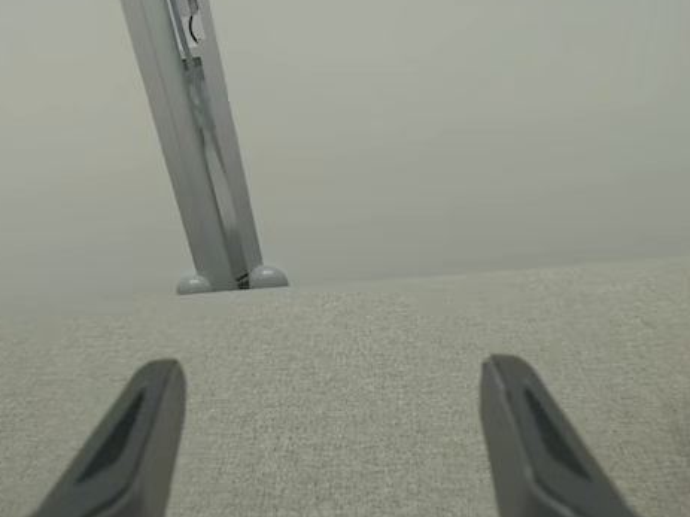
Is the point at (231, 440) nearer to the camera than the point at (437, 188), or the other way round? Answer in JSON.
Answer: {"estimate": "point at (231, 440)"}
does the point at (632, 368) exceed 20 cm in distance from the camera
Answer in JSON.
Answer: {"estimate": true}
So how far is the point at (665, 157) from the point at (388, 495) (cm)? Answer in JSON.
Answer: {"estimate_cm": 50.6}
Could you tell me how far apart the point at (437, 188) and the point at (231, 440) really are (cm)? Answer in JSON.
Answer: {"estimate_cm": 44.1}
The point at (632, 368) from the point at (531, 416), distance (cm)? Answer in JSON.
Answer: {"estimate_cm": 25.3}
How far does the camera sit from the point at (531, 416) (cm)? Answer in JSON.
Answer: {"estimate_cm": 9.0}
How far away from the viewer does the point at (665, 157) sit (cm)? Answer in JSON.
Answer: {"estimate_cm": 65.9}
What depth would a depth sensor at the camera report for the point at (388, 495) (cm)? Answer in JSON.
Answer: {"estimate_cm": 26.3}
